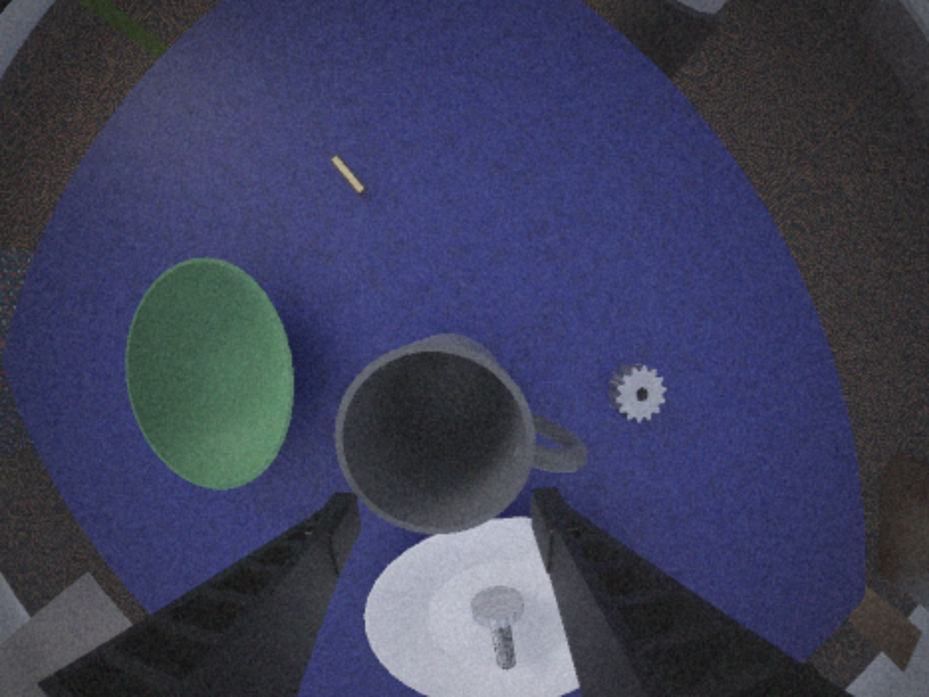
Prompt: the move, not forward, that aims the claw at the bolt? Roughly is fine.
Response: right by 0.03 m / down by 0.12 m

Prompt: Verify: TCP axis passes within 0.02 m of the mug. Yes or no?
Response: yes

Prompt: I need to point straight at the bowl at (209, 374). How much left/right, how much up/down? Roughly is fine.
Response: left by 0.18 m / up by 0.04 m

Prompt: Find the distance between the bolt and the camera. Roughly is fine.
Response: 0.23 m

